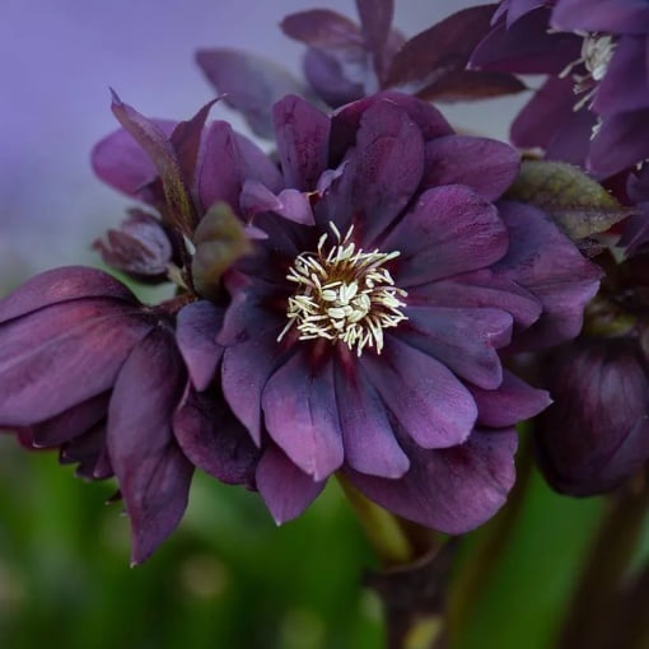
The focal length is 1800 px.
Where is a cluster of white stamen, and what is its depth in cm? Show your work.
Location: (344, 294)
Edges: (289, 271), (404, 320)
Size in the image = sqrt((404 - 289)**2 + (320 - 271)**2) = 125 px
True size ~ 2.0 cm
Depth = focal length * true size / size in the image = 1800 * 2.0 / 125 = 28.8 cm
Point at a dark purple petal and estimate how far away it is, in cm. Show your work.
Location: (150, 440)
Edges: (148, 555), (150, 334)
Size in the image = sqrt((150 - 148)**2 + (555 - 334)**2) = 221 px
True size ~ 3.3 cm
Depth = focal length * true size / size in the image = 1800 * 3.3 / 221 = 26.9 cm
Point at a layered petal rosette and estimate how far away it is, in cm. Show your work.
Location: (391, 311)
Edges: (391, 509), (395, 93)
Size in the image = sqrt((395 - 391)**2 + (509 - 93)**2) = 416 px
True size ~ 6.7 cm
Depth = focal length * true size / size in the image = 1800 * 6.7 / 416 = 29.0 cm
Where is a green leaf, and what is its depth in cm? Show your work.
Location: (568, 197)
Edges: (519, 174), (620, 220)
Size in the image = sqrt((620 - 519)**2 + (220 - 174)**2) = 111 px
True size ~ 1.8 cm
Depth = focal length * true size / size in the image = 1800 * 1.8 / 111 = 29.2 cm
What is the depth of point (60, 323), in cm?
27.5
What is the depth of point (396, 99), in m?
0.282
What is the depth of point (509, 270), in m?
0.289
